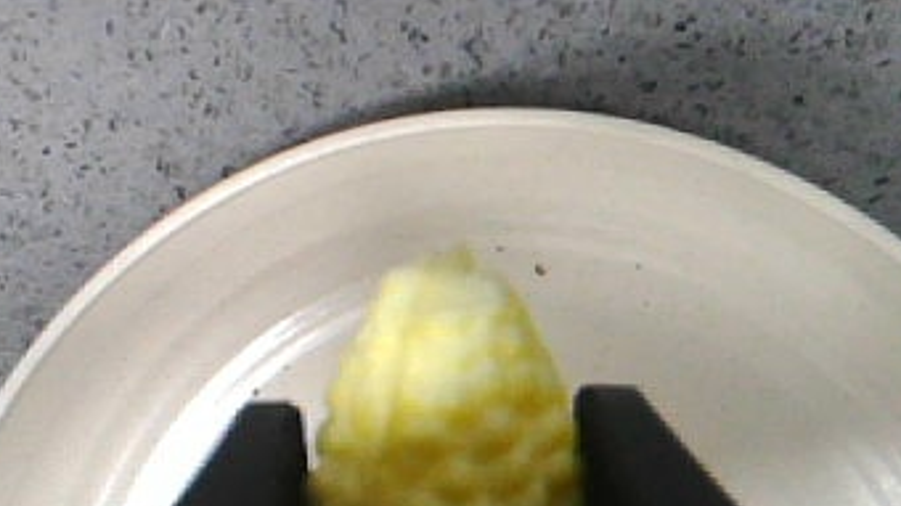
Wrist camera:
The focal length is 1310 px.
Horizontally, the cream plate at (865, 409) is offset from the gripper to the right.
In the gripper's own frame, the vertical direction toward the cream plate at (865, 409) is down.
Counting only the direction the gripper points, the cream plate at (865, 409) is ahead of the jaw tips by 0.081 meters.
